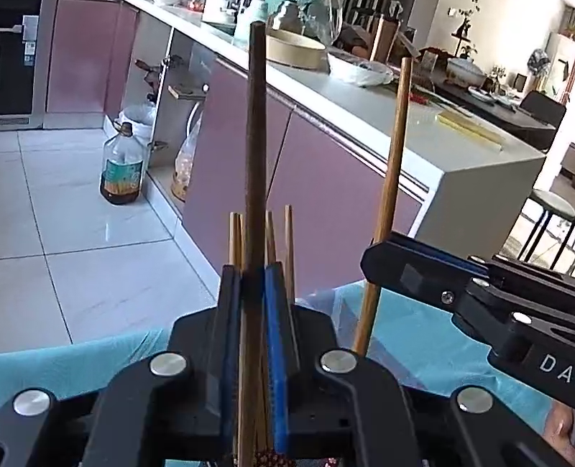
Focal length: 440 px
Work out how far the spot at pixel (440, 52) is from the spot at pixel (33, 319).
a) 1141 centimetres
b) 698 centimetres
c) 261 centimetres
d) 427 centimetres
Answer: c) 261 centimetres
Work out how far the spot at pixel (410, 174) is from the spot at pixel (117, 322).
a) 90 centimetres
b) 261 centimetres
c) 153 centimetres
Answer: a) 90 centimetres
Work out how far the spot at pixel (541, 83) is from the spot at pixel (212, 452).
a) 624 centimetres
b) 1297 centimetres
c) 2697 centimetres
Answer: a) 624 centimetres
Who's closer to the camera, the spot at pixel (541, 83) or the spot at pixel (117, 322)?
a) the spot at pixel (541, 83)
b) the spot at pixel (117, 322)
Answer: b) the spot at pixel (117, 322)
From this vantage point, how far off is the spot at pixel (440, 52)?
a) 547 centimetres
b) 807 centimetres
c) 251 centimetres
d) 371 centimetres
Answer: c) 251 centimetres
